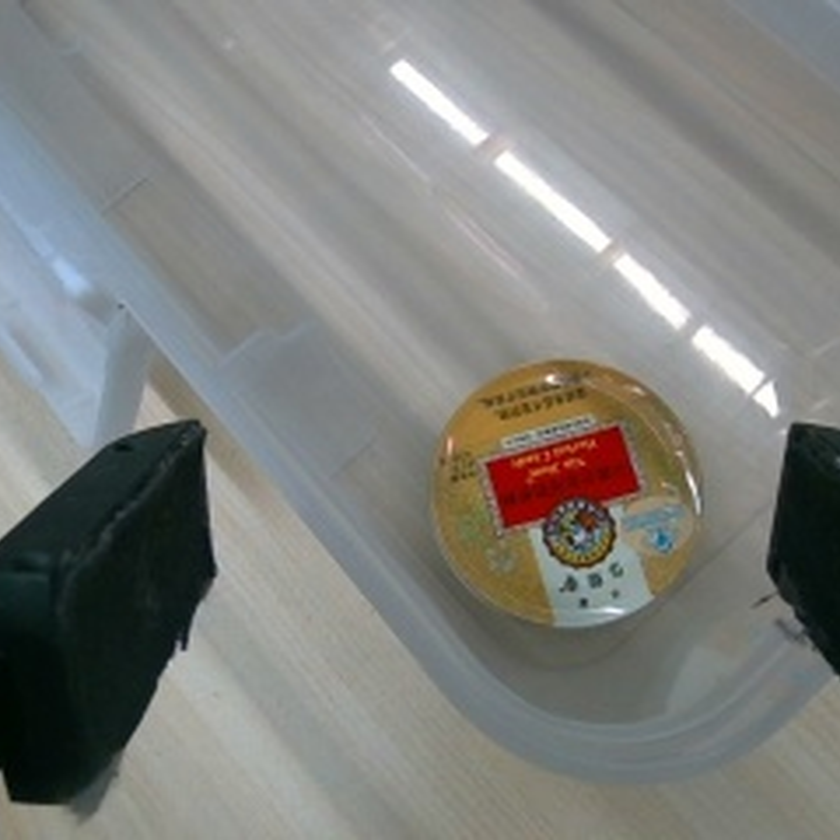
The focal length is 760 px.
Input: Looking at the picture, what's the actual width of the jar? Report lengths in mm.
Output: approximately 66 mm
